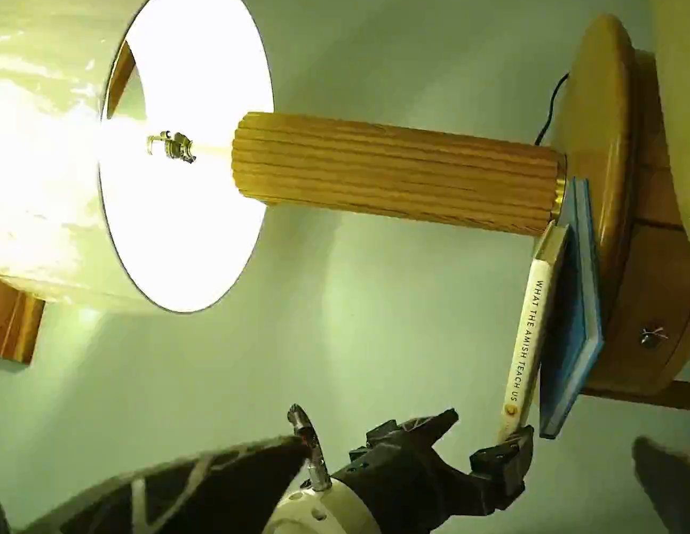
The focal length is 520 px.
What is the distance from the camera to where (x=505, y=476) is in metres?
0.343

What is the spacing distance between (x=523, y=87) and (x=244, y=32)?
2.042 ft

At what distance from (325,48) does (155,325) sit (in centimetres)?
71.8

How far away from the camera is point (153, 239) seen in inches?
37.39

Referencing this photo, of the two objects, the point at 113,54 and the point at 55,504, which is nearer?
the point at 113,54

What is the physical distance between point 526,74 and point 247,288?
0.771 m

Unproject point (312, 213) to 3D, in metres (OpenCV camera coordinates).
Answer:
(-0.072, -0.111, 1.094)

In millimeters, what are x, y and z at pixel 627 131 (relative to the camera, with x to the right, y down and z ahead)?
(235, -121, 408)

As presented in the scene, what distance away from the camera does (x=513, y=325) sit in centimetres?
95.2

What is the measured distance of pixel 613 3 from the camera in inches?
46.36

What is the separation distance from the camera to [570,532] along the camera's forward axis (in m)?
0.823

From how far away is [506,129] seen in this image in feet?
3.589

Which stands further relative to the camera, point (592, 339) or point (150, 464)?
point (150, 464)

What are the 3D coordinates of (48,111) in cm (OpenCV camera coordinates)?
(-30.4, -15.9, 54.8)

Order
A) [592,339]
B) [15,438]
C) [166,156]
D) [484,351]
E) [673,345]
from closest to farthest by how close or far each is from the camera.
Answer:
[592,339]
[673,345]
[166,156]
[484,351]
[15,438]

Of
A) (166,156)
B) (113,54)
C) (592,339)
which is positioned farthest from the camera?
(166,156)

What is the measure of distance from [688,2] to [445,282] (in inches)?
30.96

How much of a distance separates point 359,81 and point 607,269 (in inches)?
35.29

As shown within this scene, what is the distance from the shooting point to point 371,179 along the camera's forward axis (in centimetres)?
66.1

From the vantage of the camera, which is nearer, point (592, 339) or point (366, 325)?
point (592, 339)

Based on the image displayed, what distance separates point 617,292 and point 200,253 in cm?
68.9

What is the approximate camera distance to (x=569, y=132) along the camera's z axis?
2.062ft

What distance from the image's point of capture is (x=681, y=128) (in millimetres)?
244
